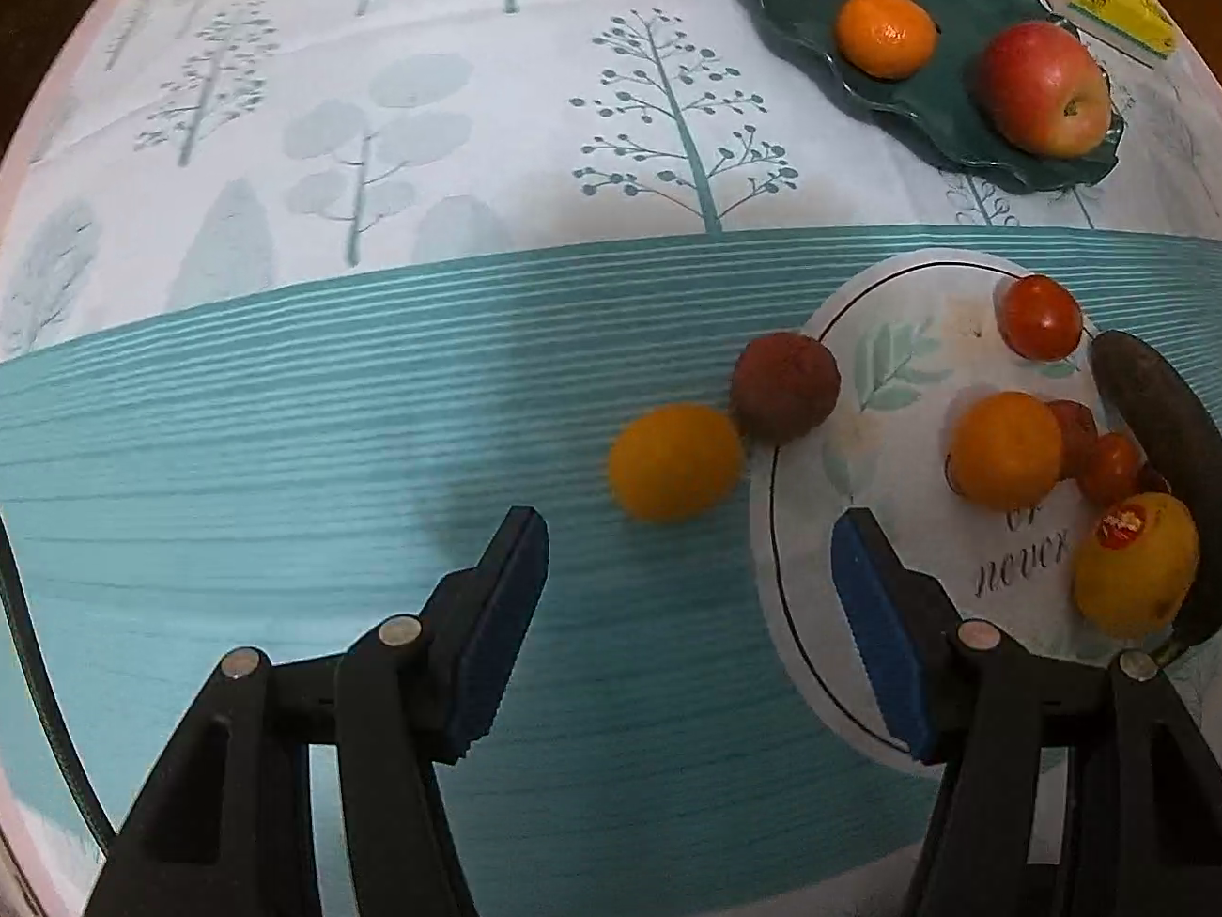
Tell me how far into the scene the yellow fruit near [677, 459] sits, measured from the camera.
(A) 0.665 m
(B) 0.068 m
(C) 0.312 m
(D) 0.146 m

(D) 0.146 m

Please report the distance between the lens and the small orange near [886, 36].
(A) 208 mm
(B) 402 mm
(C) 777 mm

(A) 208 mm

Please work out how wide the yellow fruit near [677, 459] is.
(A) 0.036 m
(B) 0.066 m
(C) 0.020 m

(A) 0.036 m

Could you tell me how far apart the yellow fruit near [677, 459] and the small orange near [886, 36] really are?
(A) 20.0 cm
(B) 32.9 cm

(A) 20.0 cm

